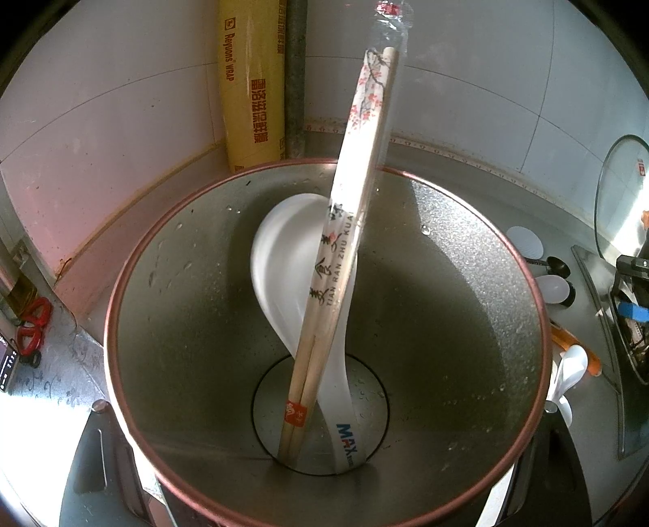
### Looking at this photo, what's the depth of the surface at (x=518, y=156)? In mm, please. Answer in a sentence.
From the lens, the surface at (x=518, y=156) is about 270 mm away.

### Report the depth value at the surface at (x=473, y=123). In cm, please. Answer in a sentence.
The surface at (x=473, y=123) is at a depth of 27.6 cm.

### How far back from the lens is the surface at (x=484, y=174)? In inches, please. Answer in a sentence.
Relative to the camera, the surface at (x=484, y=174) sits at a depth of 12.7 in.

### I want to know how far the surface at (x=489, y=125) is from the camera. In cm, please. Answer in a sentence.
From where the picture was taken, the surface at (x=489, y=125) is about 26.4 cm away.

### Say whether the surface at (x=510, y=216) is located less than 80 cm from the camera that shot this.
Yes.

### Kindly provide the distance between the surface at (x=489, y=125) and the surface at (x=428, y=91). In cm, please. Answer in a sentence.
distance from the surface at (x=489, y=125) to the surface at (x=428, y=91) is roughly 10.7 cm

